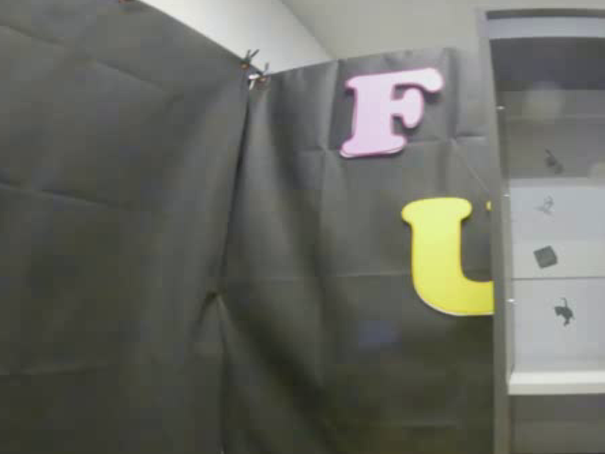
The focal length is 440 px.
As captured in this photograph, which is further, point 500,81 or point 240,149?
point 240,149

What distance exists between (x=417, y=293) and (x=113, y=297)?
0.725 metres

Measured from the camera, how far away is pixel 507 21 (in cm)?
64.5

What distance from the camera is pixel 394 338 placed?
3.255 ft

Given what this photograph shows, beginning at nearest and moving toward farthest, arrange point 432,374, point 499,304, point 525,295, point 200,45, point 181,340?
point 499,304 < point 525,295 < point 432,374 < point 181,340 < point 200,45

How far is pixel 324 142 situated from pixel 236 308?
0.582 m

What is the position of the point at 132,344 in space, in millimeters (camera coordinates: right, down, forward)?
(-420, 280, 959)

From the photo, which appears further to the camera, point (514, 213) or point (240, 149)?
point (240, 149)

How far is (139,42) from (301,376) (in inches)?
45.44

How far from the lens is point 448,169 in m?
1.107

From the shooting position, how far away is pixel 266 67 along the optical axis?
1655 mm

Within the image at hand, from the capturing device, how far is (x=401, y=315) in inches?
39.49

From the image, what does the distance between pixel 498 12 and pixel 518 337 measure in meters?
0.713

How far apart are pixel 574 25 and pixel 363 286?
82.2 centimetres

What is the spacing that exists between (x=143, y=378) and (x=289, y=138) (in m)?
0.854

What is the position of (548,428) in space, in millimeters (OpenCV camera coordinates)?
(444, 421, 632)

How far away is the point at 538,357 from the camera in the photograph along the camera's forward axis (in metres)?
0.706

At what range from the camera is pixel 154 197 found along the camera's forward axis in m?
1.098

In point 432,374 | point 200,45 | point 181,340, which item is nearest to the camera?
point 432,374

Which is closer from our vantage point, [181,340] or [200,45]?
[181,340]

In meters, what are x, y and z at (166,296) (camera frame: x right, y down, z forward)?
(-0.351, 0.177, 1.068)

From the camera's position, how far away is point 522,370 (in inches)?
23.14

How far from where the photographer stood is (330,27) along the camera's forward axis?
2728mm
